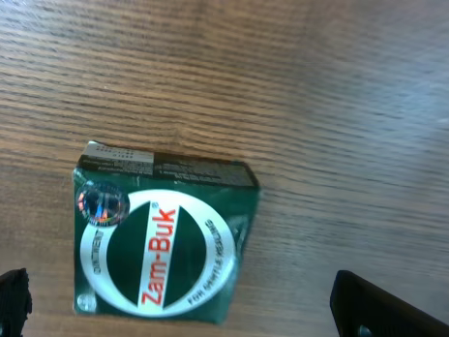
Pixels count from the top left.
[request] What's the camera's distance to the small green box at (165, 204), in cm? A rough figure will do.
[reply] 10 centimeters
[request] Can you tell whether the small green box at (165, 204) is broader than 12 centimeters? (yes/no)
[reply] no
